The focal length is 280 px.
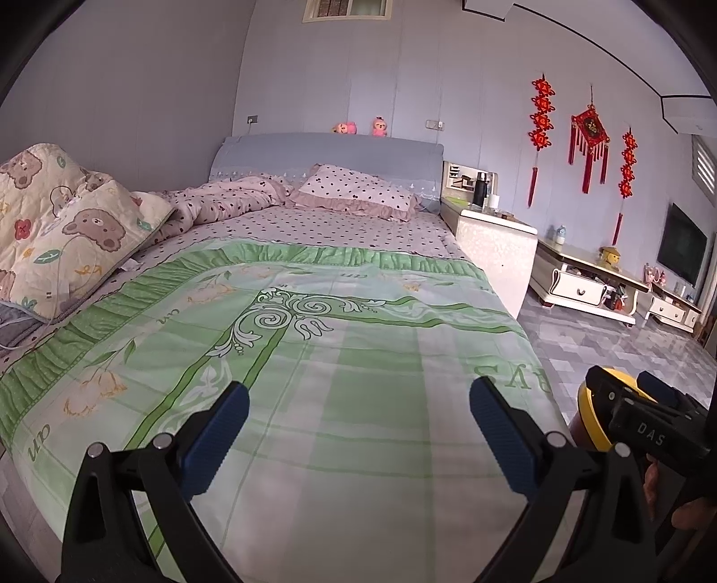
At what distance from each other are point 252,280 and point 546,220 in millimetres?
2630

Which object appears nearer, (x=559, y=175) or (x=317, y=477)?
(x=317, y=477)

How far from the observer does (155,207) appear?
2.745 feet

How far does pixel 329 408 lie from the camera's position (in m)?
0.308

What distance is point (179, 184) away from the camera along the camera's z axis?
5.696 feet

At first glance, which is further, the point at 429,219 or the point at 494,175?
the point at 494,175

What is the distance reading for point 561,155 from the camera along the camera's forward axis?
1.766m

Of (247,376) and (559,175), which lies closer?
(247,376)

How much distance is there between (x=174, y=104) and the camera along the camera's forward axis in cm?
131.7

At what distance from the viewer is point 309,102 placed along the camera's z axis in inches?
78.06

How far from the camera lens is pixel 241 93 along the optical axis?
1.967 m

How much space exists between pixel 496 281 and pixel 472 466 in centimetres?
125.2

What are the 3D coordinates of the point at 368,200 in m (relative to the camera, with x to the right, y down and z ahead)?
(0.061, -0.642, 1.596)

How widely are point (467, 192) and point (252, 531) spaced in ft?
7.418

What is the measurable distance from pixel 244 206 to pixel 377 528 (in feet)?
5.232

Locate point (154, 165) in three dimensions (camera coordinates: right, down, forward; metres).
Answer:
(-1.486, -1.021, 1.403)

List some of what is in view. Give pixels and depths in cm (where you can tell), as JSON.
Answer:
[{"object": "polka-dot pillow", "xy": [358, 189], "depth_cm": 164.3}, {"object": "bear-print quilt", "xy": [67, 233]}, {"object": "bin", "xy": [587, 403]}]

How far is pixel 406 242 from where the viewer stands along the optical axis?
1.072 metres
